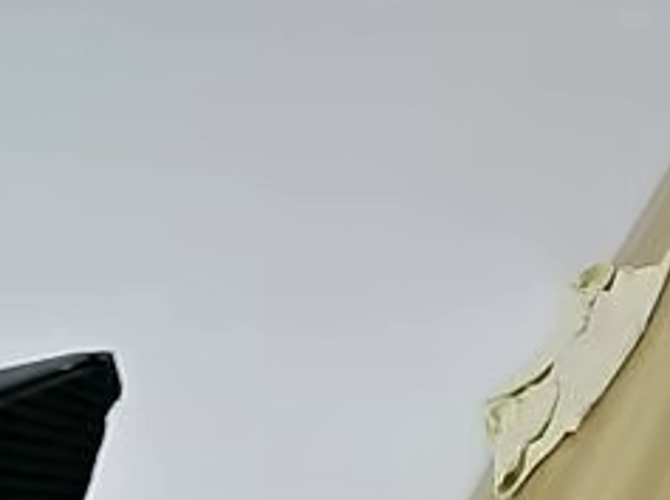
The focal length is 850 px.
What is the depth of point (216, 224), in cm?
73.3
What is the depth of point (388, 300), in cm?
76.4
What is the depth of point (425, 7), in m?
0.859
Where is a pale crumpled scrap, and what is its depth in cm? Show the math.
Pixel: (572, 371)
Edges: (490, 476), (640, 267)
Size in the image = √((640 − 490)² + (476 − 267)²) = 257 px
Physical size ≈ 21.5 cm
Depth = focal length × physical size / size in the image = 850 × 21.5 / 257 = 71.1 cm
